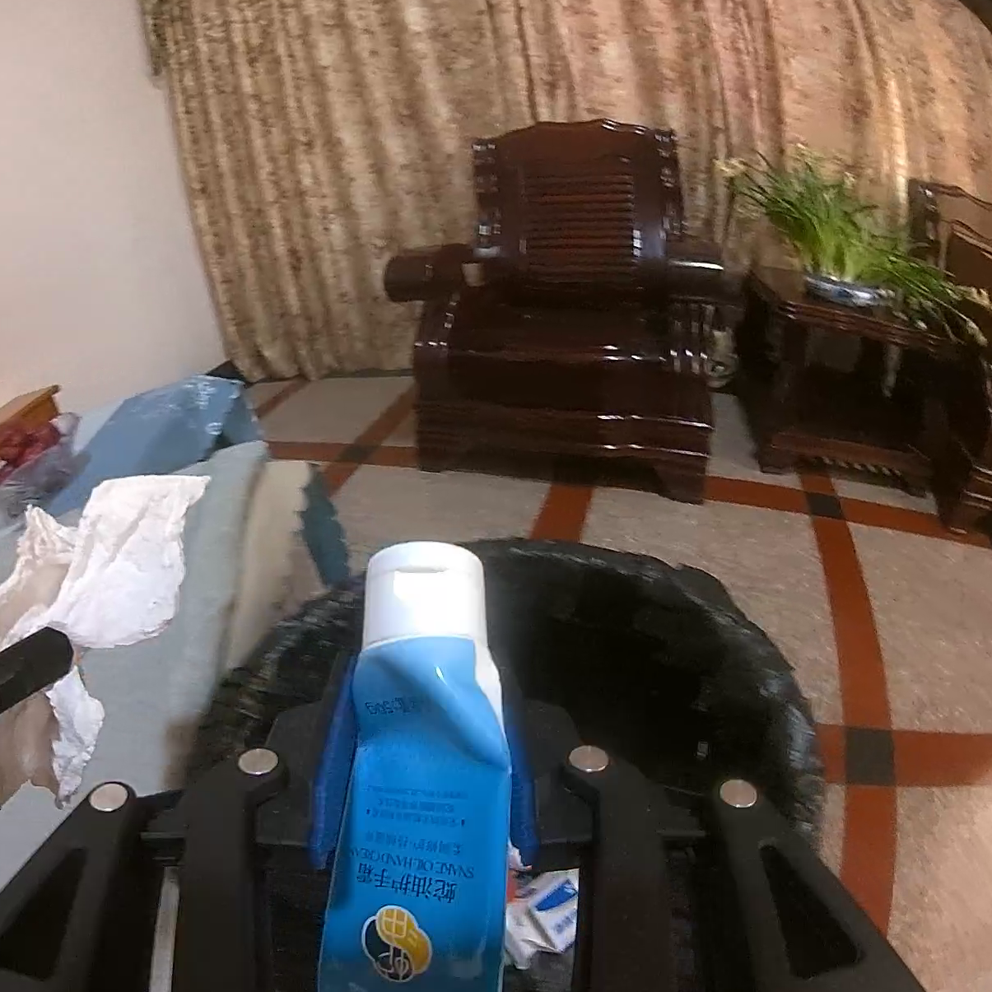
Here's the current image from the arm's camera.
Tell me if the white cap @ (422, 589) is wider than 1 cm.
Yes

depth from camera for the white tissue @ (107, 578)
~16.0 cm

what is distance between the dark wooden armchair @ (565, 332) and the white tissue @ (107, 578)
~133.2 cm

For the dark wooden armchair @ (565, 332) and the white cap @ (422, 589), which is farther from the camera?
The dark wooden armchair

